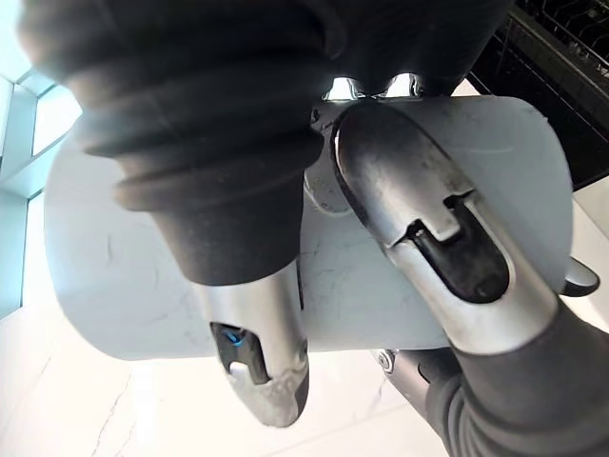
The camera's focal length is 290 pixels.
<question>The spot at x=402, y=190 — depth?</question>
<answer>Depth: 2.4 in.</answer>
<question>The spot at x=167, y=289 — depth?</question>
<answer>Depth: 3.1 in.</answer>
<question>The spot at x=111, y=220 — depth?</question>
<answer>Depth: 3.1 in.</answer>
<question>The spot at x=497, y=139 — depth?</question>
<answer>Depth: 3.3 in.</answer>
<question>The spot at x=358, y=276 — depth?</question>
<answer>Depth: 3.1 in.</answer>
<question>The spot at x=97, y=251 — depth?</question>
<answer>Depth: 3.1 in.</answer>
